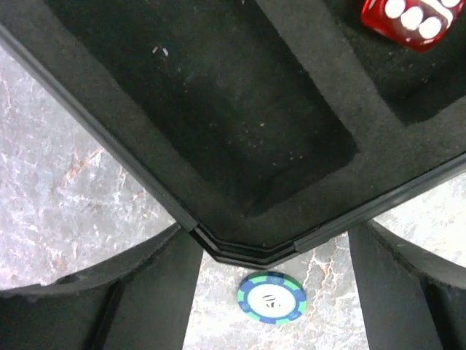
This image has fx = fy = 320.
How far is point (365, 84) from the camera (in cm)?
7.2
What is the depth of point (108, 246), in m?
0.18
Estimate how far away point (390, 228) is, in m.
0.15
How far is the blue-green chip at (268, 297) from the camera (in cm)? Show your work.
True size ~ 4.0 cm
Endpoints: (237, 297), (306, 297)
Size in the image = 306 - 237 = 69 px
Distance = focal length * true size / size in the image = 320 * 4.0 / 69 = 18.6 cm
